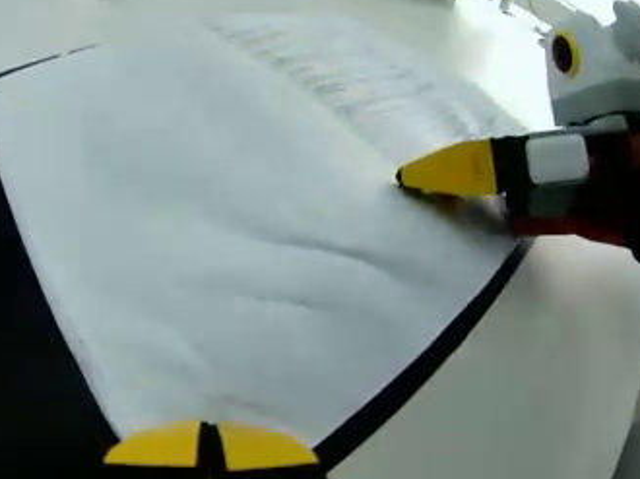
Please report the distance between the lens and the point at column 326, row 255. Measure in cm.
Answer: 17.3 cm.
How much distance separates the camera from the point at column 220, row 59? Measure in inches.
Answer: 10.5 in.
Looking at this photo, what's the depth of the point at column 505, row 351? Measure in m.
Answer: 0.178 m.
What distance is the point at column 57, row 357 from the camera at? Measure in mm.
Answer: 114 mm.
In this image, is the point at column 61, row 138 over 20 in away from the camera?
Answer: No.
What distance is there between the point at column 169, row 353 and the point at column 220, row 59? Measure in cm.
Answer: 22.0 cm.
